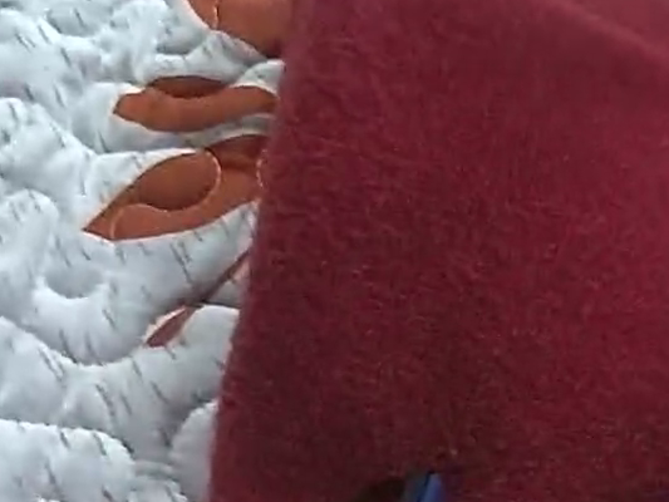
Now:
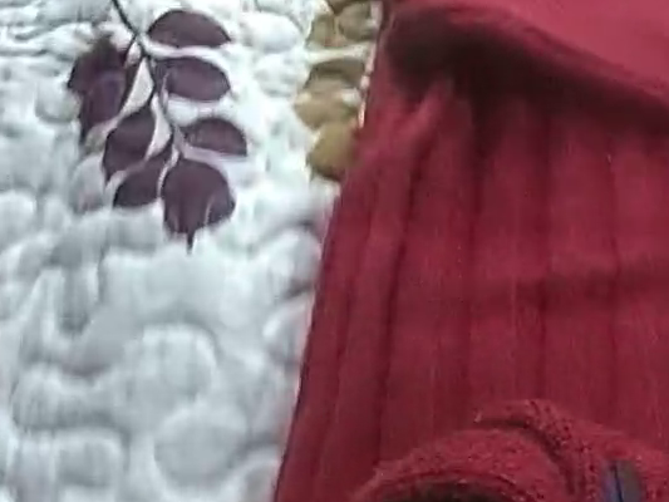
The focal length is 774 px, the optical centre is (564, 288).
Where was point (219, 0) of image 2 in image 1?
out of view
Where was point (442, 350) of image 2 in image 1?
out of view
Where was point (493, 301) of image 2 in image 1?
out of view
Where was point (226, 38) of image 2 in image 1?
out of view
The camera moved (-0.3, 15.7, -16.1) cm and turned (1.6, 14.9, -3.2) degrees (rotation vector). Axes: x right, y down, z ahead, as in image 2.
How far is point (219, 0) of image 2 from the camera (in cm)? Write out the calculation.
Same point in image 1: out of view, so can't triangulate
Estimated depth ≈ 23.6 cm
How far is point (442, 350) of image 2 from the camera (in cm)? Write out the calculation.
Same point in image 1: out of view, so can't triangulate
Estimated depth ≈ 20.8 cm
